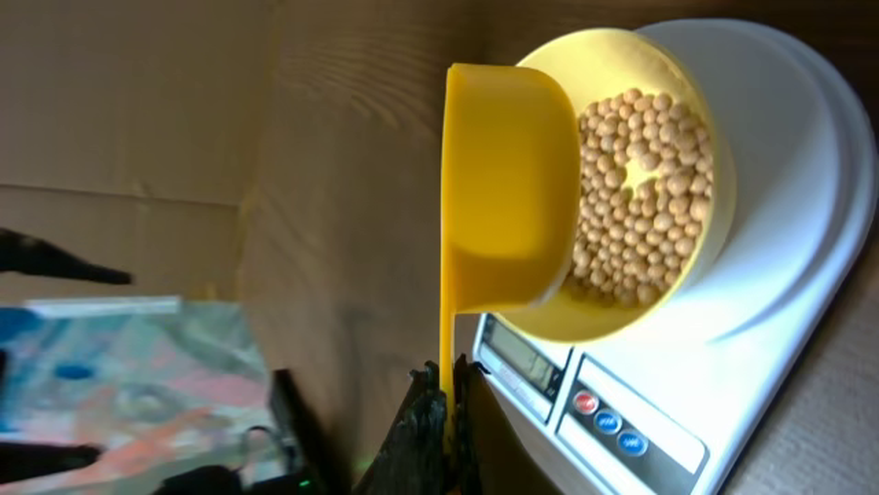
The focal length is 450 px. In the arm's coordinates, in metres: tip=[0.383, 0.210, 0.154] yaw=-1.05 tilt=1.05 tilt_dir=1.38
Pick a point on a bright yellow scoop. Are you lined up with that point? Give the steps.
Bright yellow scoop: at (511, 146)
Going straight down, the gripper lands at: (716, 371)
Gap right in the image: about 0.017 m, ignoring height (the point only appears left of the landing spot because of the viewpoint)
Gap up in the image: about 0.055 m
Image right, in the arm's axes = (cos(yaw), sin(yaw)) = (cos(-1.05), sin(-1.05)) = (0.498, -0.867)
Image up, in the arm's axes = (-sin(yaw), cos(yaw)) = (0.867, 0.498)
Move = gap right * image right + gap up * image up = 0.017 * (0.498, -0.867) + 0.055 * (0.867, 0.498) = (0.056, 0.013) m
Goal = tip + move = (0.383, 0.210) + (0.056, 0.013) = (0.439, 0.223) m
Distance to move = sqrt(0.056^2 + 0.013^2) = 0.057 m
Lined up (within 0.02 m)? 0.057 >= 0.02, so no
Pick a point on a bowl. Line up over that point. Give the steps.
Bowl: at (599, 62)
Going straight down, the gripper lands at: (716, 371)
Gap right in the image: about -0.010 m
Gap up in the image: about 0.120 m
Image right, in the arm's axes = (cos(yaw), sin(yaw)) = (cos(-1.05), sin(-1.05)) = (0.498, -0.867)
Image up, in the arm's axes = (-sin(yaw), cos(yaw)) = (0.867, 0.498)
Move = gap right * image right + gap up * image up = -0.010 * (0.498, -0.867) + 0.120 * (0.867, 0.498) = (0.099, 0.068) m
Goal = tip + move = (0.383, 0.210) + (0.099, 0.068) = (0.482, 0.278) m
Distance to move = sqrt(0.099^2 + 0.068^2) = 0.120 m
Lined up before moving (within 0.02 m)? 0.120 >= 0.02, so no
